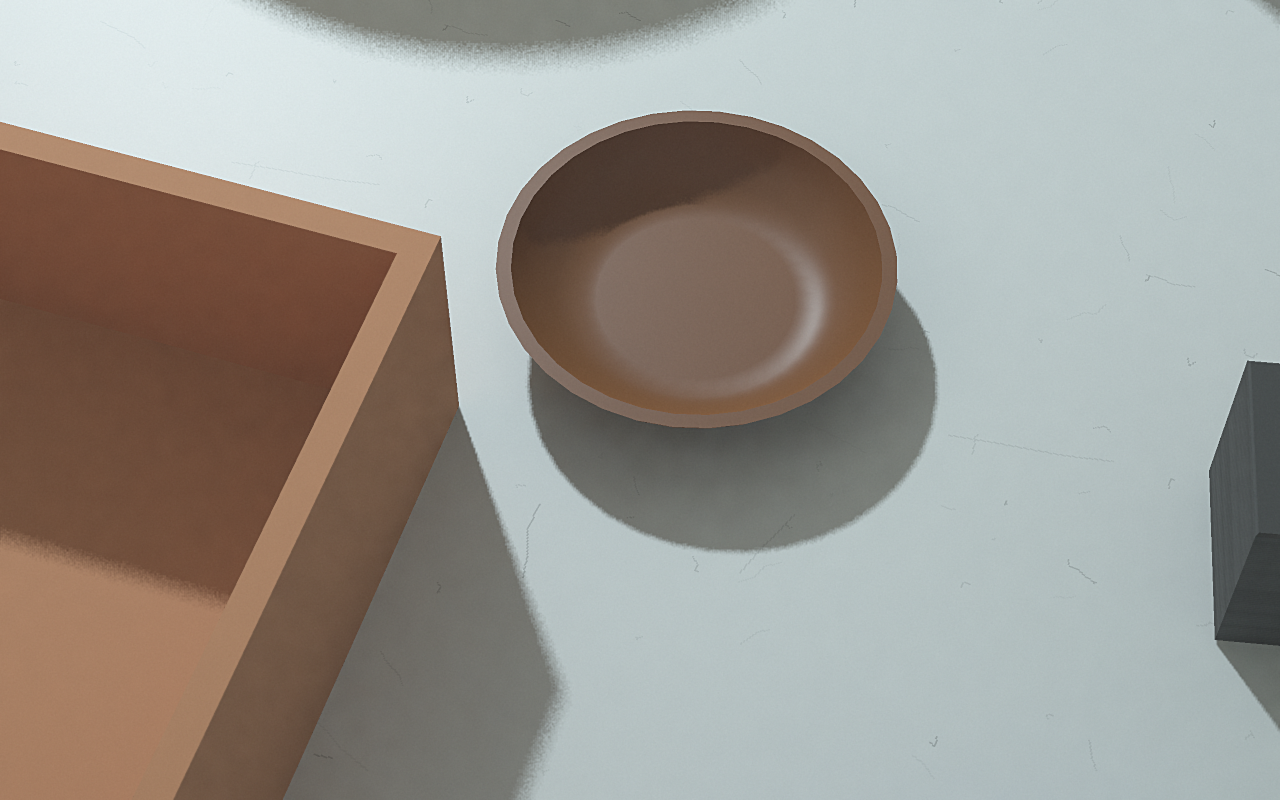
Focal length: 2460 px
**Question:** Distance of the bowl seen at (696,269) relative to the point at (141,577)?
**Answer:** 127 mm

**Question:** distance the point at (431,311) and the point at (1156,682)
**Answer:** 149 mm

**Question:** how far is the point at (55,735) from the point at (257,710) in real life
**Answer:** 53 mm

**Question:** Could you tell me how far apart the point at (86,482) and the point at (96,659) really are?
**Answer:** 39 mm

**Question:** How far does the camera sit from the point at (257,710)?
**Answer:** 409 mm

